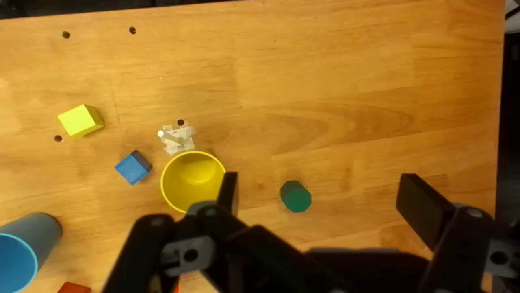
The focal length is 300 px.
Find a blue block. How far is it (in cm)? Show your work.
Location: (133, 168)
Endpoints: (123, 177), (145, 158)
Apparent size = sqrt((145 - 123)^2 + (177 - 158)^2) = 29 px
Real size: about 3.7 cm
Depth = focal length * real size / apparent size = 300 * 3.7 / 29 = 38.3 cm
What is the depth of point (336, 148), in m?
0.462
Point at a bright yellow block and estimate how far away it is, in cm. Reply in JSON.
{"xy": [79, 120], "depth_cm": 37.0}
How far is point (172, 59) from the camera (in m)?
0.400
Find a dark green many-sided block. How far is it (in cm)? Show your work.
Location: (296, 200)
Endpoints: (283, 183), (306, 209)
Apparent size = sqrt((306 - 283)^2 + (209 - 183)^2) = 35 px
Real size: about 5.2 cm
Depth = focal length * real size / apparent size = 300 * 5.2 / 35 = 44.6 cm
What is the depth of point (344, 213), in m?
0.488
